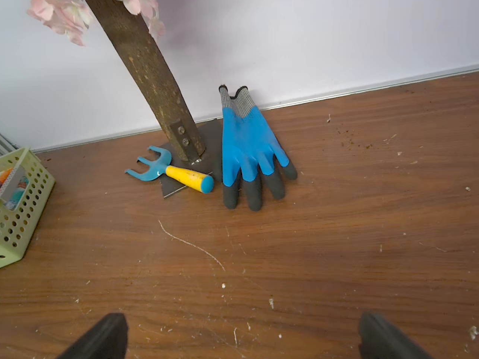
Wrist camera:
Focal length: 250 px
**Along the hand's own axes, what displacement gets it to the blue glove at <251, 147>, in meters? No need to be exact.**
right by 0.03 m / down by 0.04 m / forward by 0.32 m

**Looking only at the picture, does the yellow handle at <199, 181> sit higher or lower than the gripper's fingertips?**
higher

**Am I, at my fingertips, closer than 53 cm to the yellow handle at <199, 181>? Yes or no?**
yes

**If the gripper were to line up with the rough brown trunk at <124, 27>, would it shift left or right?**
left

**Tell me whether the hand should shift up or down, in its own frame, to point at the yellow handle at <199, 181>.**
down

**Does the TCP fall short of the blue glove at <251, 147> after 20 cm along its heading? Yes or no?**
yes

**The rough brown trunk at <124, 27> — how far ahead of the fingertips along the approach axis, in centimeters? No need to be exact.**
29 cm

